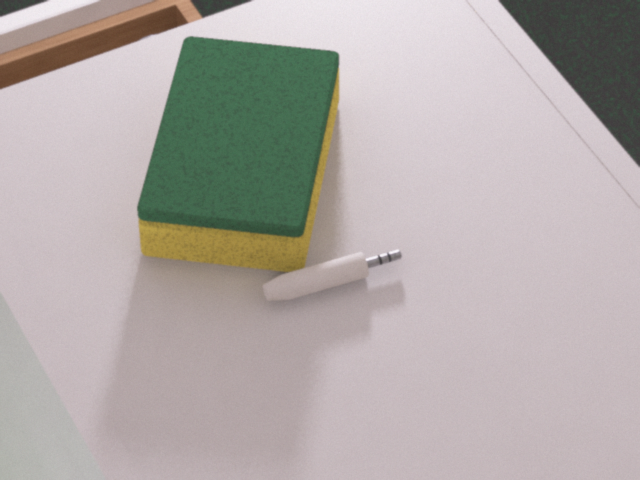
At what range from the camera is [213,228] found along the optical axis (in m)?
0.809

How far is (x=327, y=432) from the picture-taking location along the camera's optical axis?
2.545ft

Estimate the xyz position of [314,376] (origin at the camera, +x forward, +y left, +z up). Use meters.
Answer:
(0.792, 0.002, -0.047)

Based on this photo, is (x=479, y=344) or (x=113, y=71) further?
(x=113, y=71)

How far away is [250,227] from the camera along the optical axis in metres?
0.806

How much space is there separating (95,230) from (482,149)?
148mm

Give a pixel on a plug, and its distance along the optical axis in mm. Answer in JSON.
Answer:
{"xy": [324, 275], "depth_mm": 812}

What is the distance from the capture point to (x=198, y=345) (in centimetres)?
80.1

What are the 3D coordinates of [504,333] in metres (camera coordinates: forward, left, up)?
(0.804, -0.065, -0.033)

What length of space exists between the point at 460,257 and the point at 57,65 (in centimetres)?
44.3

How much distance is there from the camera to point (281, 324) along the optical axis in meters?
0.807

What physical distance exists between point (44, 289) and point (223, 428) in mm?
90

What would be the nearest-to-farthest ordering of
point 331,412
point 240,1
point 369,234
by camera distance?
point 331,412
point 369,234
point 240,1

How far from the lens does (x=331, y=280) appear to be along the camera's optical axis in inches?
31.99

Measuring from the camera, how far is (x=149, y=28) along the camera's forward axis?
4.037 ft

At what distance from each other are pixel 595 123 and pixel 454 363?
130 mm

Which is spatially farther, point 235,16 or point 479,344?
point 235,16

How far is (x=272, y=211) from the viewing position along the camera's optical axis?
2.651 feet
